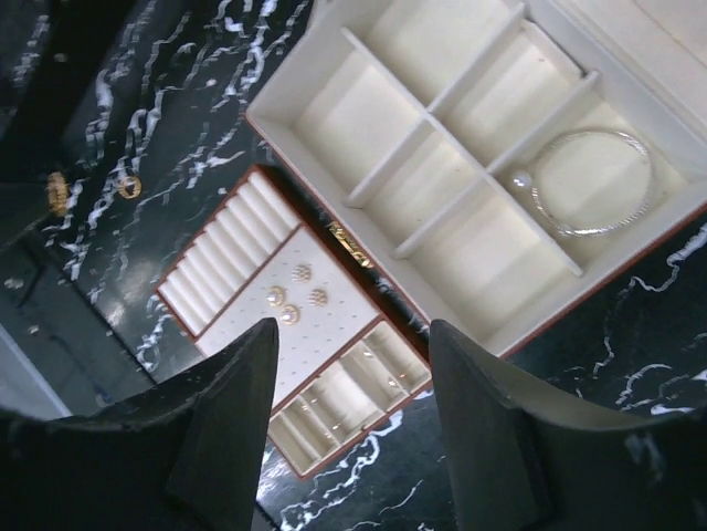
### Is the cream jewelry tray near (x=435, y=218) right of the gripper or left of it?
Right

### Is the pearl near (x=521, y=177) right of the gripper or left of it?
Right

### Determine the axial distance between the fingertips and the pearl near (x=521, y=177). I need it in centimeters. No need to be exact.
About 14 centimeters

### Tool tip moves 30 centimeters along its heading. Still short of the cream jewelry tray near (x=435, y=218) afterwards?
No

